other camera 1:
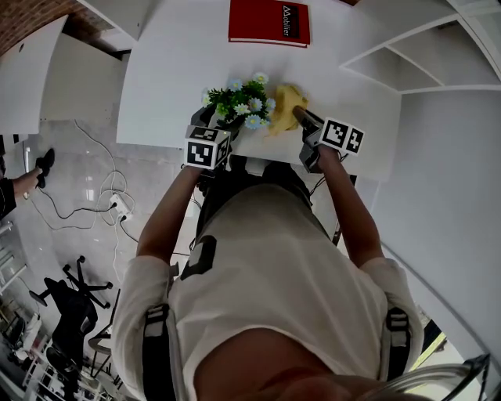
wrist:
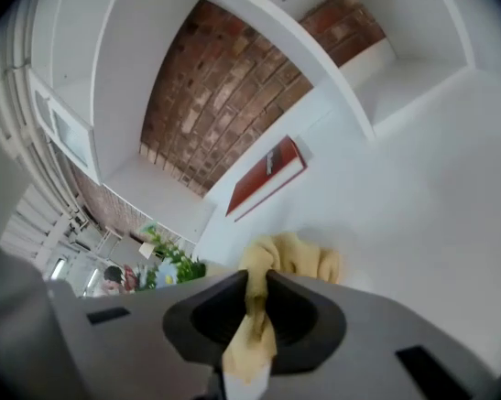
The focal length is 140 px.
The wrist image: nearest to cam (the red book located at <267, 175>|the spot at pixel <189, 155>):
red book located at <267, 175>
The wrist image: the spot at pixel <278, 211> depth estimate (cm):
27.3
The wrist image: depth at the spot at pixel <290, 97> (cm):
39.3
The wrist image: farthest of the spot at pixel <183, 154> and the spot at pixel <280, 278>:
spot at pixel <183, 154>
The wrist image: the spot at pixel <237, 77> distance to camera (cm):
37.7
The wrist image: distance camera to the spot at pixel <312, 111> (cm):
34.6
